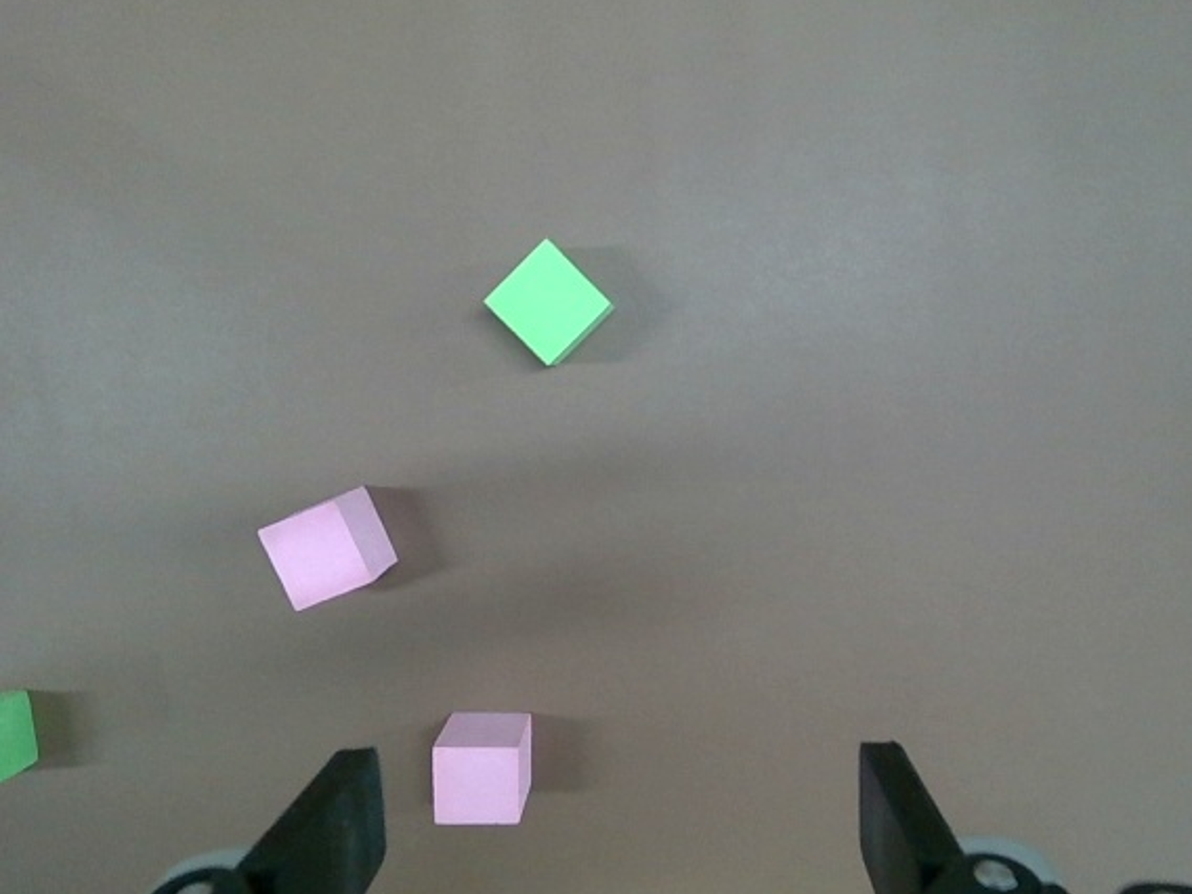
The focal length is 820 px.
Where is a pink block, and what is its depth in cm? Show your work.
Location: (483, 767)
Opposite edges: (481, 712), (481, 825)
Apparent size = 825 − 712 = 113 px
Real size ≈ 8.1 cm
Distance = focal length × real size / apparent size = 820 × 8.1 / 113 = 58.8 cm
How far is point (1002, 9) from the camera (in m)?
0.57
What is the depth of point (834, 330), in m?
0.60
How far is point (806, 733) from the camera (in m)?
0.65
